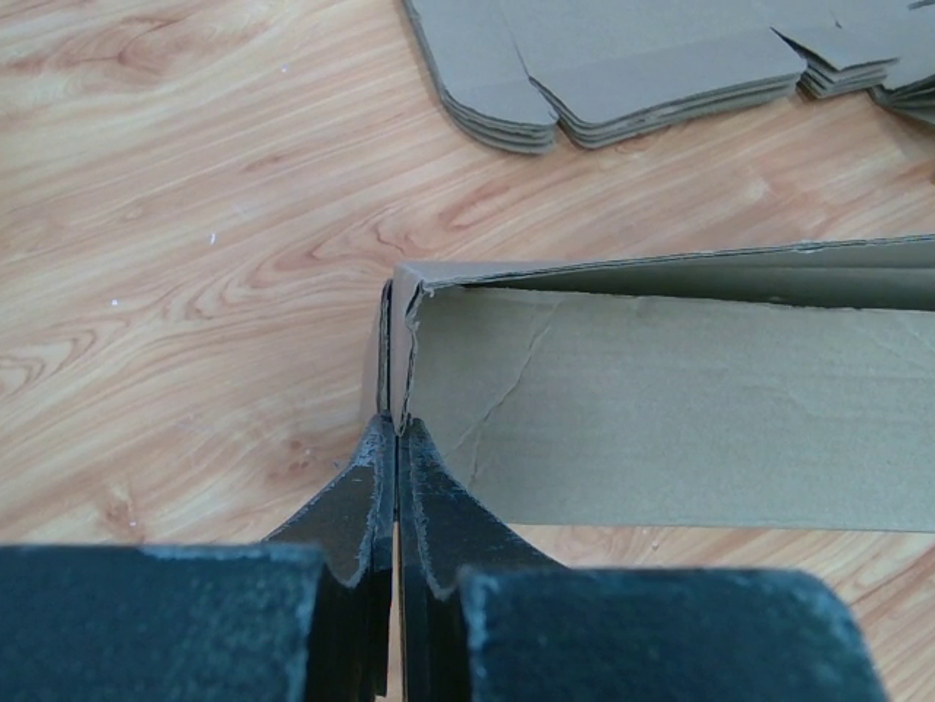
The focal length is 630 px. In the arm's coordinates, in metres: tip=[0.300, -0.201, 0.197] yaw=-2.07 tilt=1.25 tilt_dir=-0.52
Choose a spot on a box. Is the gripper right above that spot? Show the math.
Box: at (709, 410)
Where the gripper would land: (374, 516)
Offset right in the picture ≈ 0.075 m
Offset up in the picture ≈ 0.007 m
Picture right, in the arm's axes = (cos(yaw), sin(yaw)) = (cos(-2.07), sin(-2.07)) = (-0.479, -0.878)
Picture up, in the arm's axes = (-sin(yaw), cos(yaw)) = (0.878, -0.479)
Move = offset right * picture right + offset up * picture up = 0.075 * (-0.479, -0.878) + 0.007 * (0.878, -0.479) = (-0.030, -0.069) m
Target = tip + move = (0.300, -0.201) + (-0.030, -0.069) = (0.270, -0.270) m
Distance to move = sqrt((-0.030)^2 + (-0.069)^2) = 0.075 m
Lined up (within 0.02 m)? 0.075 >= 0.02, so no
